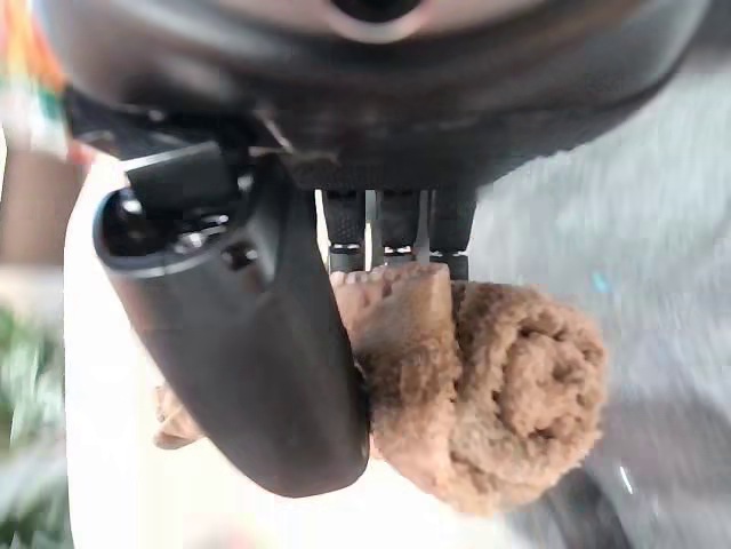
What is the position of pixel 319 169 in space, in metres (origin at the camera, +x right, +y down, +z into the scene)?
(-0.009, -0.024, 0.072)

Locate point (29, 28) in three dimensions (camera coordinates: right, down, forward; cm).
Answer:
(-31.6, -24.2, 31.8)

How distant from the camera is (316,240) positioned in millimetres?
76

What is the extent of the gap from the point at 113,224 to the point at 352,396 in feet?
0.209

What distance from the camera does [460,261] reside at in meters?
0.141

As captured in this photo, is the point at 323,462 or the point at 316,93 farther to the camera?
the point at 323,462

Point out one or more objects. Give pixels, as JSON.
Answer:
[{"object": "cloth", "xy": [503, 389]}]

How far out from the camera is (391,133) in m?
0.061

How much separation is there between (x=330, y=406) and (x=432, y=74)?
0.071 m

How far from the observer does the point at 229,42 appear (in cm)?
4.6

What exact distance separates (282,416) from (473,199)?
96 millimetres

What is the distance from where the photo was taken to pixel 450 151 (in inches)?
2.55

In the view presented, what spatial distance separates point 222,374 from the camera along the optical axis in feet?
0.224

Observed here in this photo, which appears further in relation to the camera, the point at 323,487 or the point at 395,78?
the point at 323,487

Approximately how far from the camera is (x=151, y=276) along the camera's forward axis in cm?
5.3

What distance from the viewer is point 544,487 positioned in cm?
8.5

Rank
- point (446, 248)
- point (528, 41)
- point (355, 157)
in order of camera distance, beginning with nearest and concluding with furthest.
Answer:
point (528, 41) → point (355, 157) → point (446, 248)

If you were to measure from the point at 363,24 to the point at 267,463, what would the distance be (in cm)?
8.8
